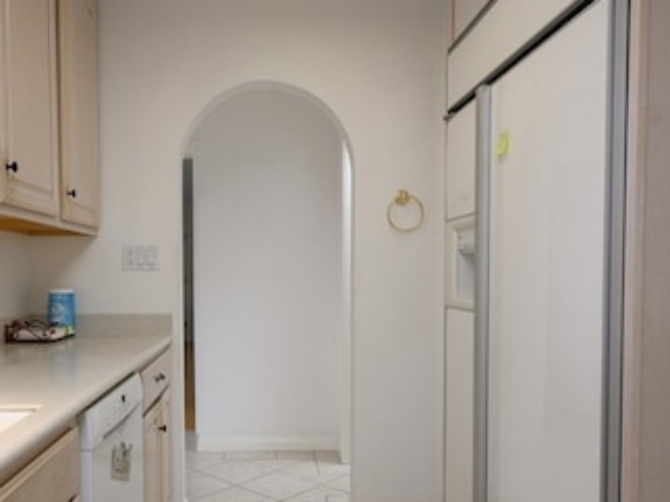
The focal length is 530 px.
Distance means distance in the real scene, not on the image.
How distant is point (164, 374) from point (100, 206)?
2.68 feet

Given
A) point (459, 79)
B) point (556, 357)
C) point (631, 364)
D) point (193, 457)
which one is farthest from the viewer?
point (193, 457)

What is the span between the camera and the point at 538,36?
1.64 m

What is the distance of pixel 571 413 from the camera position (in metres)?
1.42

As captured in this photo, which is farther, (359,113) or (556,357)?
(359,113)

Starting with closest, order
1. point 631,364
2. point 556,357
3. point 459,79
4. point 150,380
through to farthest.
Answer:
point 631,364
point 556,357
point 150,380
point 459,79

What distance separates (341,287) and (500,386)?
1813 mm

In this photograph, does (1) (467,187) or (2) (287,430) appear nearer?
(1) (467,187)

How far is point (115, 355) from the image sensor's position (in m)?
1.69

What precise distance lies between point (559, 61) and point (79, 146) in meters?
1.66

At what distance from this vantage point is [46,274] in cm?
227

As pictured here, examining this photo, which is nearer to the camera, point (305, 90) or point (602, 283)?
point (602, 283)

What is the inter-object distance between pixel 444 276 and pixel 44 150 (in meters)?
1.67

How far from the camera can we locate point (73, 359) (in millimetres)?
1584

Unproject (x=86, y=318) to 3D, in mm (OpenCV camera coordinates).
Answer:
(-1129, 305, 2246)

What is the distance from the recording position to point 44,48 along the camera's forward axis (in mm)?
1731

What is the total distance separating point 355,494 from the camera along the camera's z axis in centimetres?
236

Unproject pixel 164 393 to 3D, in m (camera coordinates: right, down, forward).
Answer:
(-0.71, 0.58, 2.06)

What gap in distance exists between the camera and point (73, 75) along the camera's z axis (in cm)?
197

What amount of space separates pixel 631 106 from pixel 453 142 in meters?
1.07

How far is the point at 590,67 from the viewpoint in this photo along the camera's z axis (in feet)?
4.58

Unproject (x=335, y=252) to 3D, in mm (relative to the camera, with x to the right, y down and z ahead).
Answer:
(-32, 21, 3583)

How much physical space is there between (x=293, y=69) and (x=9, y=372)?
67.6 inches
